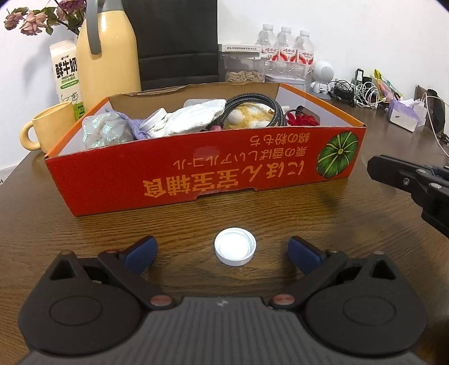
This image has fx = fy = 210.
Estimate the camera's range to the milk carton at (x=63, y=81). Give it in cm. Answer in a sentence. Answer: Measured from the camera, the milk carton at (x=63, y=81) is 34.9 centimetres away.
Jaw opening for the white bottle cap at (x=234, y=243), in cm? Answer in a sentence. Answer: The white bottle cap at (x=234, y=243) has a width of 3.0 centimetres.
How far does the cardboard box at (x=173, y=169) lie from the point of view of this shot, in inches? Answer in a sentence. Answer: In this image, the depth of the cardboard box at (x=173, y=169) is roughly 6.6 inches.
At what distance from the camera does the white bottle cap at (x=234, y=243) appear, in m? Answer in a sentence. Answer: The white bottle cap at (x=234, y=243) has a depth from the camera of 0.148 metres.
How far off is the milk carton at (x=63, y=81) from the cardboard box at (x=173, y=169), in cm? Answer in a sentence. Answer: The actual distance between the cardboard box at (x=173, y=169) and the milk carton at (x=63, y=81) is close to 46.2 centimetres.
